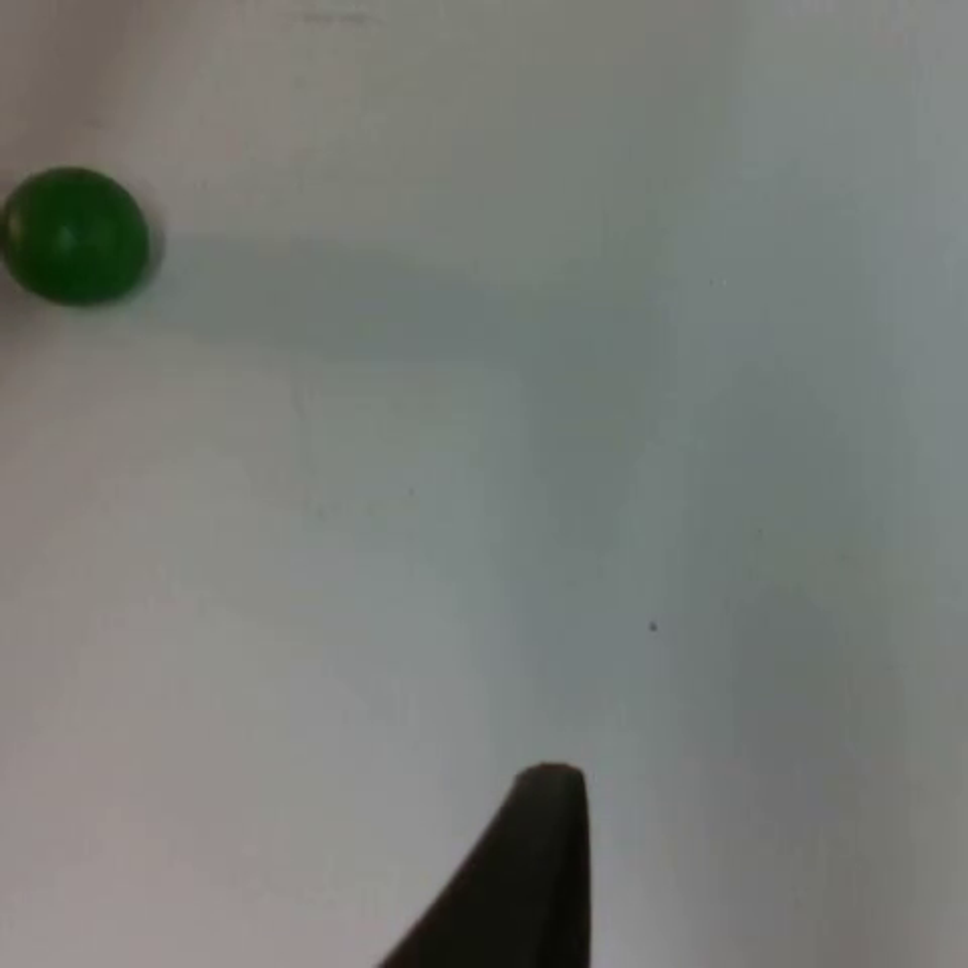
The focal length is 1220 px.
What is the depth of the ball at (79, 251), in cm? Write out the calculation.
Real size ≈ 4.3 cm
Endpoints: (79, 168), (79, 305)
Size in the image = 305 − 168 = 137 px
Depth = focal length × real size / size in the image = 1220 × 4.3 / 137 = 38.3 cm
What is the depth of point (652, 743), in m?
0.377
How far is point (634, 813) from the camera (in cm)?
37.1
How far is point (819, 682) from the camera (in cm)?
38.2
